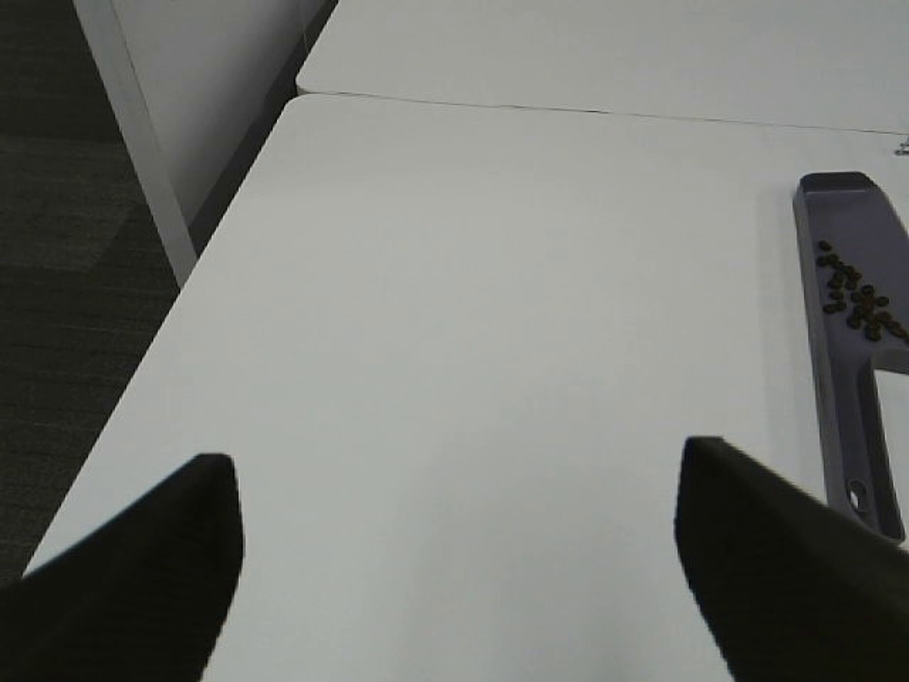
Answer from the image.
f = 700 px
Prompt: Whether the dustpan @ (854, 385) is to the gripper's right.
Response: yes

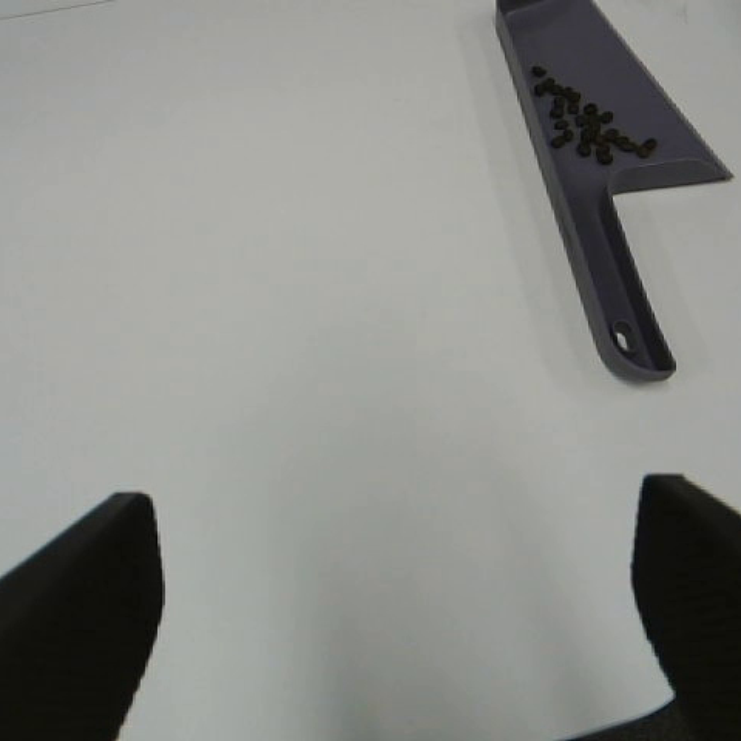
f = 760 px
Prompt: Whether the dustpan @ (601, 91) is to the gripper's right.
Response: yes

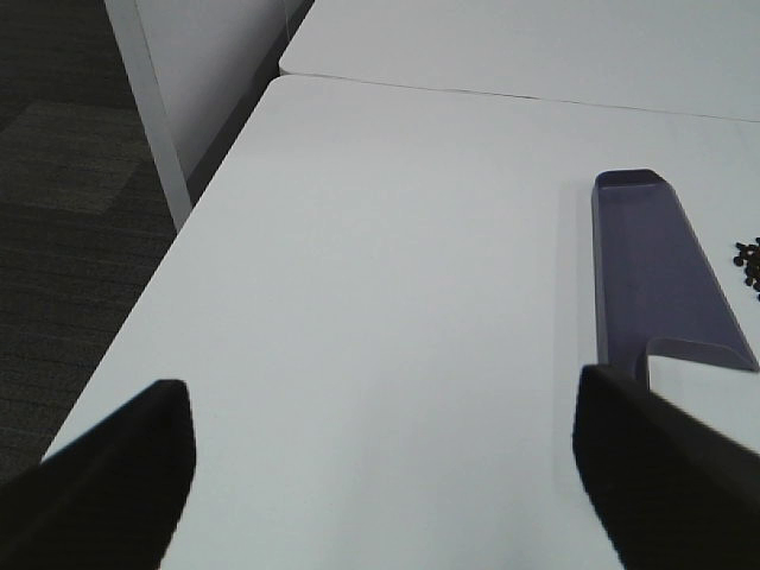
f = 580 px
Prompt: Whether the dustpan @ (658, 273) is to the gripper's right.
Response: yes

